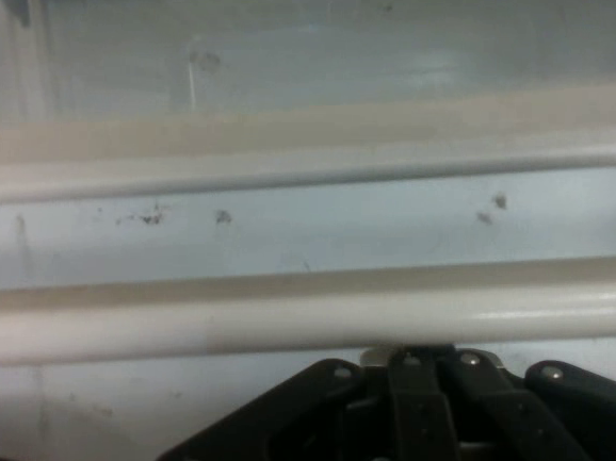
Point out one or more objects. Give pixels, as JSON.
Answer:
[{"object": "door handle", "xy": [309, 315]}]

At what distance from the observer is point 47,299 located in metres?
0.17

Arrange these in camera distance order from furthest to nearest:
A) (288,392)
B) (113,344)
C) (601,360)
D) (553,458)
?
(601,360) → (113,344) → (288,392) → (553,458)

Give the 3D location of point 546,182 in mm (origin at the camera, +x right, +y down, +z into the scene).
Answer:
(114, -23, 309)

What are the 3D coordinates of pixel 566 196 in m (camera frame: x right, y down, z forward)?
(0.122, -0.016, 0.307)

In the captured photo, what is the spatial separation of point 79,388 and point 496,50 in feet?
0.84

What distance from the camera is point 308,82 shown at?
0.32 m

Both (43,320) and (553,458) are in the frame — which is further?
(43,320)

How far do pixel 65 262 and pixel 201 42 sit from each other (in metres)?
0.13

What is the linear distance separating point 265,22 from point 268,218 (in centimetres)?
10.3

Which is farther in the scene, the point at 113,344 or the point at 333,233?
the point at 333,233

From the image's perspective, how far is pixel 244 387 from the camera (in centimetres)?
29.0

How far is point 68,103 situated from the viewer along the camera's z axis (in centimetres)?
32.7

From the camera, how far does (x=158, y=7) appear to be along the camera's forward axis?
333 millimetres

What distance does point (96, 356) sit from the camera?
172 millimetres

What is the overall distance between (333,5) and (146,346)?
0.23 meters

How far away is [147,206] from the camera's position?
31.4cm

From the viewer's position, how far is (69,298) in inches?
6.85
